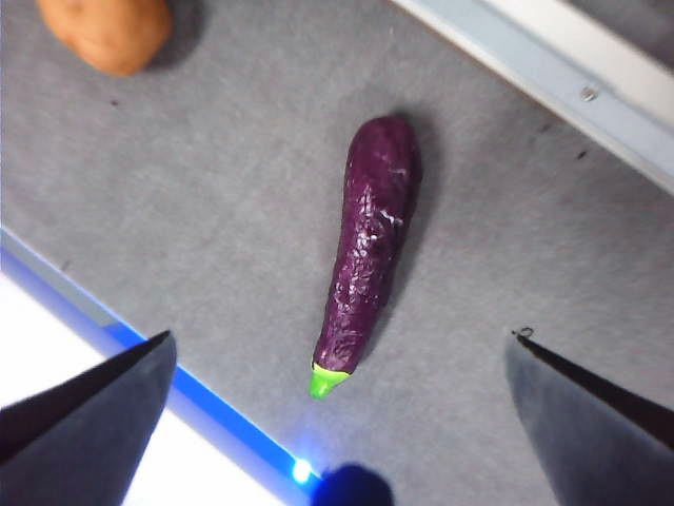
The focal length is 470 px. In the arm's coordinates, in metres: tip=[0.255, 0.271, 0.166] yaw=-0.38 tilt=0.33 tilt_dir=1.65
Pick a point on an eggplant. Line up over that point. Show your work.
Eggplant: pixel (369, 241)
Spot straight below the gripper: (378, 279)
Gap right in the picture ≈ -0.005 m
Gap up in the picture ≈ 0.022 m
Picture right, in the arm's axes = (cos(yaw), sin(yaw)) = (cos(-0.38), sin(-0.38)) = (0.929, -0.371)
Picture up, in the arm's axes = (-sin(yaw), cos(yaw)) = (0.371, 0.929)
Move = gap right * picture right + gap up * picture up = -0.005 * (0.929, -0.371) + 0.022 * (0.371, 0.929) = (0.004, 0.022) m
Target = tip + move = (0.255, 0.271) + (0.004, 0.022) = (0.259, 0.293) m
Length of the move = sqrt(0.004^2 + 0.022^2) = 0.022 m
Lined up already (within 0.02 m)? 0.022 >= 0.02, so no
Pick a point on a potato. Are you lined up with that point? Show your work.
Potato: pixel (106, 31)
Spot straight below the gripper: (378, 279)
Gap right in the picture ≈ -0.141 m
Gap up in the picture ≈ 0.128 m
Picture right, in the arm's axes = (cos(yaw), sin(yaw)) = (cos(-0.38), sin(-0.38)) = (0.929, -0.371)
Picture up, in the arm's axes = (-sin(yaw), cos(yaw)) = (0.371, 0.929)
Move = gap right * picture right + gap up * picture up = -0.141 * (0.929, -0.371) + 0.128 * (0.371, 0.929) = (-0.084, 0.171) m
Target = tip + move = (0.255, 0.271) + (-0.084, 0.171) = (0.171, 0.442) m
Length of the move = sqrt((-0.084)^2 + 0.171^2) = 0.191 m
Lined up (within 0.02 m)? 0.191 >= 0.02, so no
